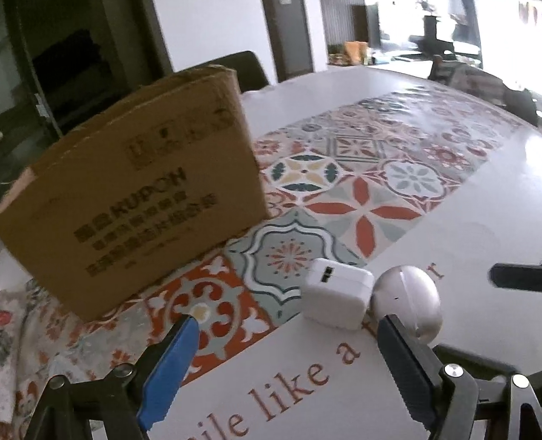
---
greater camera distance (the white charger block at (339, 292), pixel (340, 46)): Pixel (340, 46)
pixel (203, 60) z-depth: 122.7 cm
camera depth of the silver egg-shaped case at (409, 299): 14.7 cm
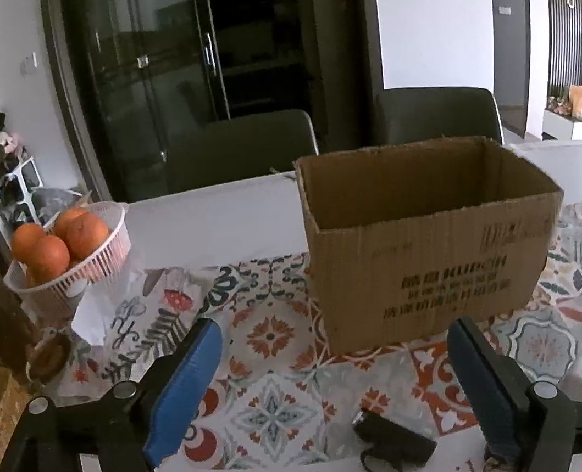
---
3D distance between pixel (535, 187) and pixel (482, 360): 27.9 cm
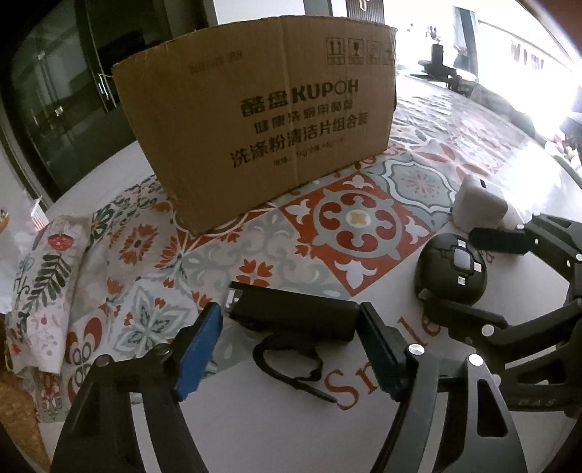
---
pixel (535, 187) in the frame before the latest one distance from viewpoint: 26.9 cm
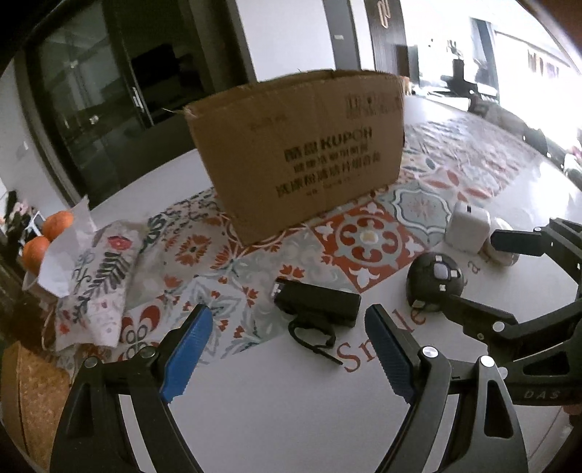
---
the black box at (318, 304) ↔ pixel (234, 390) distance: 9.8 cm
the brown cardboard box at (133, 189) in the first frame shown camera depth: 17.7 cm
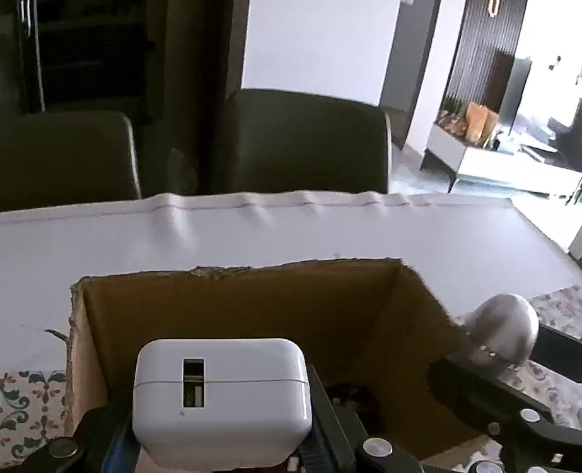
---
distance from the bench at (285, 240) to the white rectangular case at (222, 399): 45.2 cm
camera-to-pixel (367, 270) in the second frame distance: 25.3 cm
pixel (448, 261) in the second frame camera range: 25.2 cm
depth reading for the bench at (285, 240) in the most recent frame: 53.4 cm
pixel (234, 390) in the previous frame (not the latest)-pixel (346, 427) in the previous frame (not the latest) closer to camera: Pixel (346, 427) in the previous frame (not the latest)
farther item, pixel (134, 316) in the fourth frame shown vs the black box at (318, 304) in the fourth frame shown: Pixel (134, 316) in the fourth frame shown
